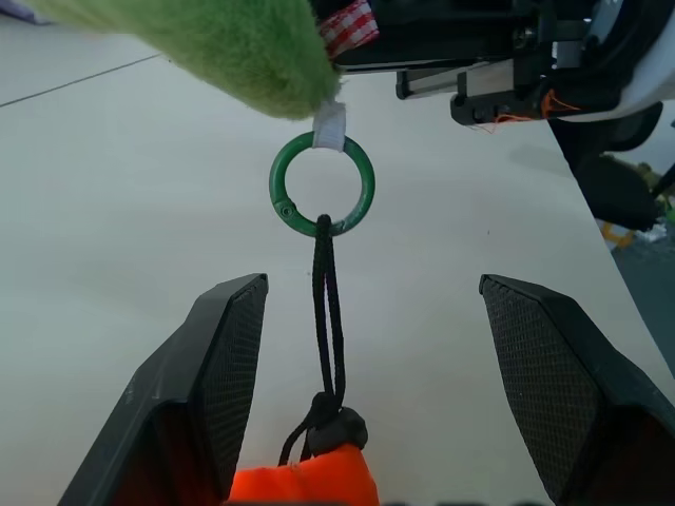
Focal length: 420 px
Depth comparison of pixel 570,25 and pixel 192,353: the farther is pixel 570,25.
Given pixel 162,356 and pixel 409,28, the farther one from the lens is pixel 409,28.
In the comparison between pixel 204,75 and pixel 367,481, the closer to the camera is pixel 204,75.
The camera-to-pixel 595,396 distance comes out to 6.1 cm.
